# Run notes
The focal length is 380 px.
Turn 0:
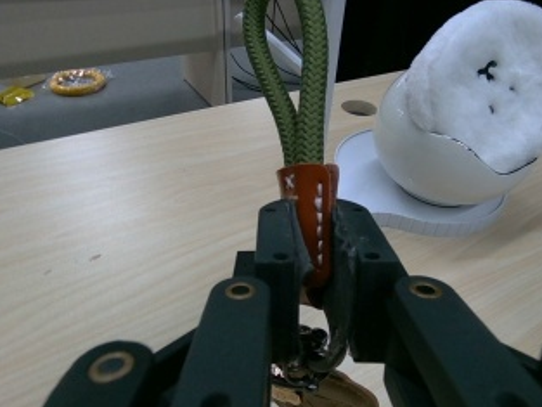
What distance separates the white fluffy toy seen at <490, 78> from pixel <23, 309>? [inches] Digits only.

14.8

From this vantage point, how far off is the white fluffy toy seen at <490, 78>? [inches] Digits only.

11.2

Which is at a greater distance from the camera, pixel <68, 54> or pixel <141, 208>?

pixel <68, 54>

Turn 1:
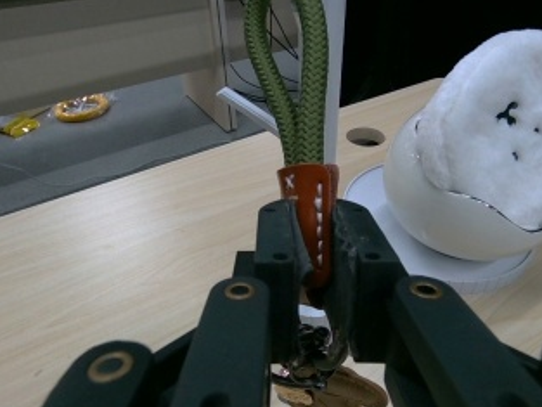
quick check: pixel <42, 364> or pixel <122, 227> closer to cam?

pixel <42, 364>

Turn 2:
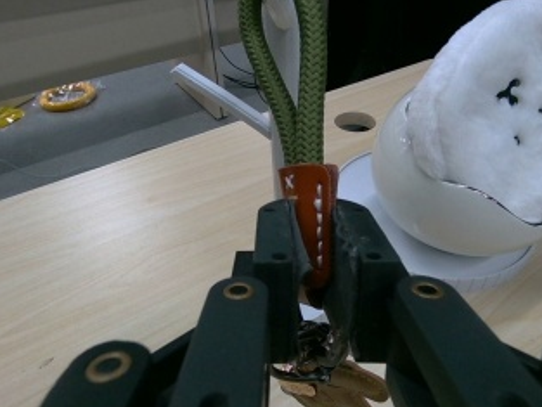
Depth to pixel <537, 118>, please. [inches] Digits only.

9.0

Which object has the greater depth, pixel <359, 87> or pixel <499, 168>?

pixel <359, 87>

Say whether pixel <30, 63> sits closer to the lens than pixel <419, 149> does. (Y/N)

N

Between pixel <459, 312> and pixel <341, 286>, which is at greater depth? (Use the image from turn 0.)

pixel <341, 286>

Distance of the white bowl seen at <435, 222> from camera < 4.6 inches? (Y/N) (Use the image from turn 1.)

N

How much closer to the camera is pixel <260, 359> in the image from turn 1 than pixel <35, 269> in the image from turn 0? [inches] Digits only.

8.8

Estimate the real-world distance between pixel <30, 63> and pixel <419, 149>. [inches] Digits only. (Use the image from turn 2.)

58.5

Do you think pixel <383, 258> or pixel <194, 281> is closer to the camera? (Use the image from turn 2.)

pixel <383, 258>

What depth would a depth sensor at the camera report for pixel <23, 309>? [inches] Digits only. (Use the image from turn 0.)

9.9

